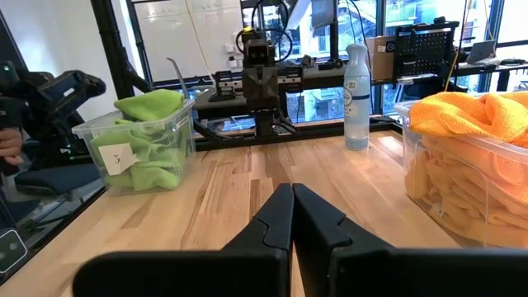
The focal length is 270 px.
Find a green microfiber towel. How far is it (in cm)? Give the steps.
Location: (149, 106)
Opposite edges: (125, 113), (182, 98)
Size in the image = sqrt((182 - 125)**2 + (113 - 98)**2) = 59 px
Actual size ~ 12.1 cm
Distance = focal length * actual size / size in the image = 270 * 12.1 / 59 = 55.4 cm
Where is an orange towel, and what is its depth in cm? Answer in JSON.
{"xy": [450, 115], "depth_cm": 29.1}
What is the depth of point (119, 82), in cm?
68.7
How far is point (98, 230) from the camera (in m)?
0.44
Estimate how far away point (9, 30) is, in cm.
216.1
